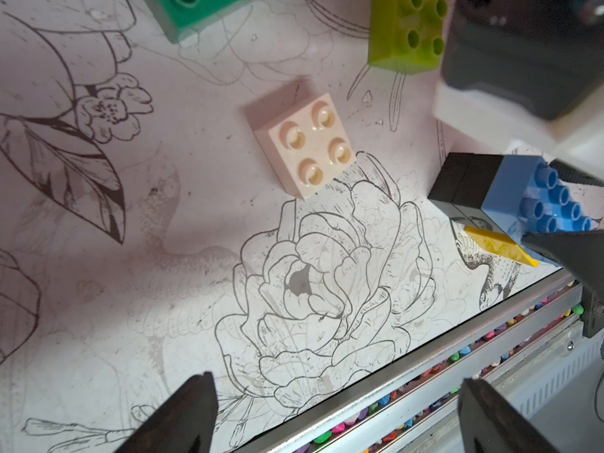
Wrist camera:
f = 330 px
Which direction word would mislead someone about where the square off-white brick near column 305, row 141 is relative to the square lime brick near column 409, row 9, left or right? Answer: Right.
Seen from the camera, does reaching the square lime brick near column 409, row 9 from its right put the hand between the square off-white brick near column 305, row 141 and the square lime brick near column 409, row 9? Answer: No.
